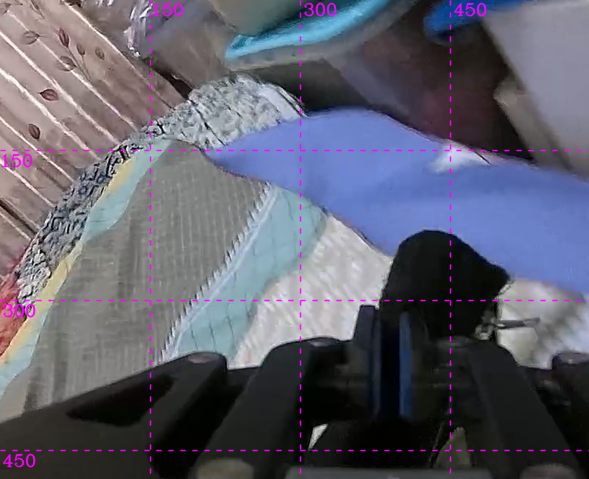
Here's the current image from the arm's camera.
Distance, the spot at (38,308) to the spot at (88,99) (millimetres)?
Around 708 mm.
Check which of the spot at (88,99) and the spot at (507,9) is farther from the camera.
The spot at (88,99).
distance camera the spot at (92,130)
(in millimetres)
Around 1274 mm.
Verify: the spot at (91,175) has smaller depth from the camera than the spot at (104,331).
No.
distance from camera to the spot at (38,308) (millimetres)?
Around 706 mm.
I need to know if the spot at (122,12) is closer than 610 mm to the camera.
No.
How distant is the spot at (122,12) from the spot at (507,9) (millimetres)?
Around 1165 mm.
